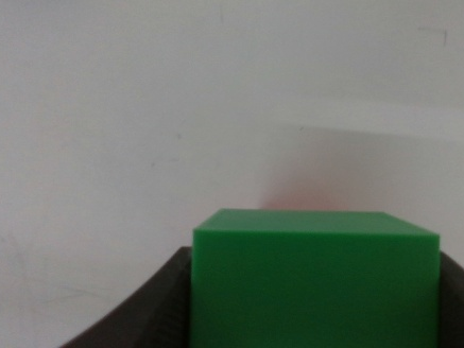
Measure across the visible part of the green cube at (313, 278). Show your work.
Physical size ~ 5.3 cm
Edges: (192, 278), (437, 278)
Size in the image = 437 - 192 = 245 px
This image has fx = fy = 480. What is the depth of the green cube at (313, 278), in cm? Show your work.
Depth = focal length * physical size / size in the image = 480 * 5.3 / 245 = 10.4 cm
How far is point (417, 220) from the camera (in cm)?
25.0
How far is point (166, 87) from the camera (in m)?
0.246
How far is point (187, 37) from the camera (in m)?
0.245
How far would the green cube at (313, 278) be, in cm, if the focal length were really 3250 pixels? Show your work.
Depth = focal length * physical size / size in the image = 3250 * 5.3 / 245 = 70.3 cm
